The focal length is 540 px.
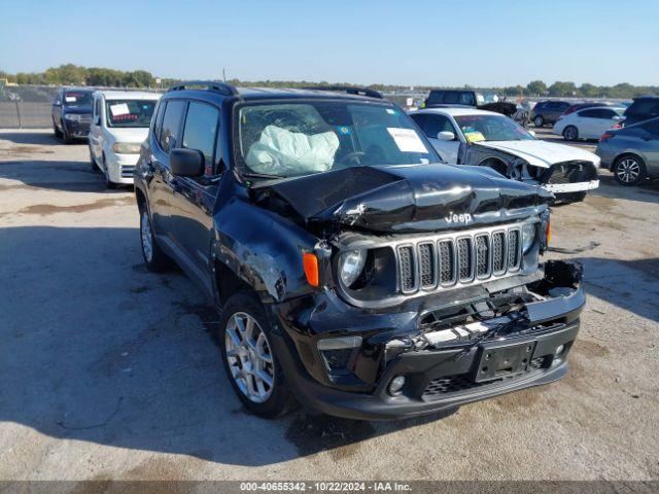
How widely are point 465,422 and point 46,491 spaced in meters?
2.43

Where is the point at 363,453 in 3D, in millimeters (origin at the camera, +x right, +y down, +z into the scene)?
(200, 1197, 3109)

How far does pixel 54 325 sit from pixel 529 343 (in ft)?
13.1

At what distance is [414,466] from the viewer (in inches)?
118

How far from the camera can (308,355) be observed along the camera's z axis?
8.95ft

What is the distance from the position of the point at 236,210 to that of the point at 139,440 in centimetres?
151

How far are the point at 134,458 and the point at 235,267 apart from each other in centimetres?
123

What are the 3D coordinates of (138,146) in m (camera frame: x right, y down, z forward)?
(-3.76, -1.98, 10.55)

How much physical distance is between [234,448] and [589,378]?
8.61 feet

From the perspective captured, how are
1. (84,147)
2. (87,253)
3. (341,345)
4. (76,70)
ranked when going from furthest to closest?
1. (76,70)
2. (84,147)
3. (87,253)
4. (341,345)

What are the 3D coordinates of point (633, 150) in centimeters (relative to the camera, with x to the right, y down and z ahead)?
(696, -220, 1227)

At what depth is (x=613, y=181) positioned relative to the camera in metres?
13.4

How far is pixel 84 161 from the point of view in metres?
15.3

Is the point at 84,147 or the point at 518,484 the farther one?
the point at 84,147

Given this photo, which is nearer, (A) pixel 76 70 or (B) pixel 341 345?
(B) pixel 341 345

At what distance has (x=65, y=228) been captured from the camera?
26.4ft

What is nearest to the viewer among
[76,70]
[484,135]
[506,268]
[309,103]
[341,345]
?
[341,345]

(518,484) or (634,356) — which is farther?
(634,356)

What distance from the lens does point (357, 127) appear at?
4.27m

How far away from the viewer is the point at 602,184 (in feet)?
42.6

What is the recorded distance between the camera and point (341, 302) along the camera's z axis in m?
2.74

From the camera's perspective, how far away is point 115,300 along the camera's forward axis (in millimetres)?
5348

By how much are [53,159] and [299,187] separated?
1488 cm
